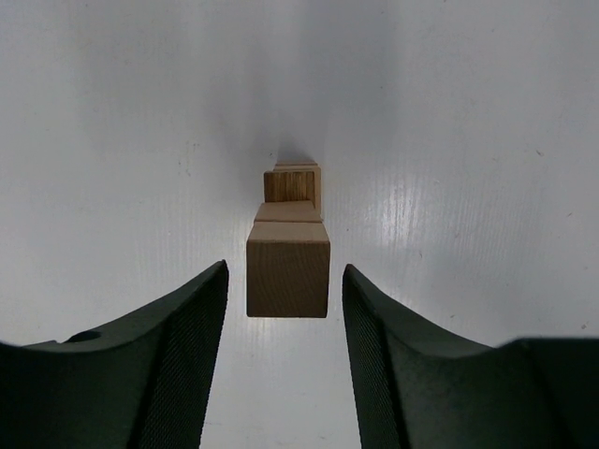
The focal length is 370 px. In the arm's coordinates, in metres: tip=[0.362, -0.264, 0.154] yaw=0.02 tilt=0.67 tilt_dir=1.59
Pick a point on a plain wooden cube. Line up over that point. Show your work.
Plain wooden cube: pixel (287, 253)
Where the gripper would land: (283, 270)
Gap right in the picture ≈ 0.002 m
Gap up in the picture ≈ 0.011 m
Picture right, in the arm's axes = (cos(yaw), sin(yaw)) = (cos(0.02), sin(0.02)) = (1.000, 0.020)
Picture up, in the arm's axes = (-sin(yaw), cos(yaw)) = (-0.020, 1.000)
Move = gap right · picture right + gap up · picture up = 0.002 · (1.000, 0.020) + 0.011 · (-0.020, 1.000) = (0.002, 0.011) m
New position = tip + move = (0.362, -0.264) + (0.002, 0.011) = (0.364, -0.253) m
Distance to move = √(0.002² + 0.011²) = 0.011 m
Lined up before the move (within 0.02 m)? 0.011 < 0.02, so yes
